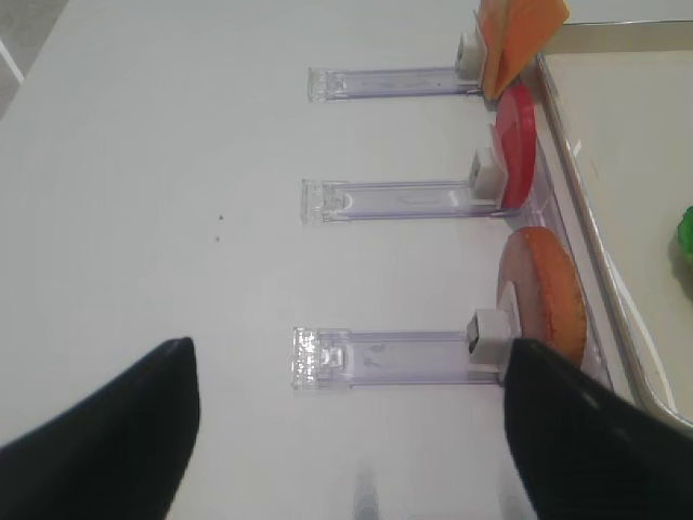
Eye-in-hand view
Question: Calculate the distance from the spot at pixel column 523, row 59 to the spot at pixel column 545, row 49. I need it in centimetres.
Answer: I get 9.8 centimetres.

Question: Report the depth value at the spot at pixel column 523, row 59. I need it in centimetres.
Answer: About 41.7 centimetres from the camera.

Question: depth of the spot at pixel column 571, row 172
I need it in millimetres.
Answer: It's roughly 400 millimetres from the lens.

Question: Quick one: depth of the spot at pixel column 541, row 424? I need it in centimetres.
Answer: The spot at pixel column 541, row 424 sits about 10.0 centimetres away.

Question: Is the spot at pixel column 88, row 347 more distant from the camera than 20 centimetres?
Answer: Yes.

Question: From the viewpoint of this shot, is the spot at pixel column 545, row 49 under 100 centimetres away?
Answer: Yes.

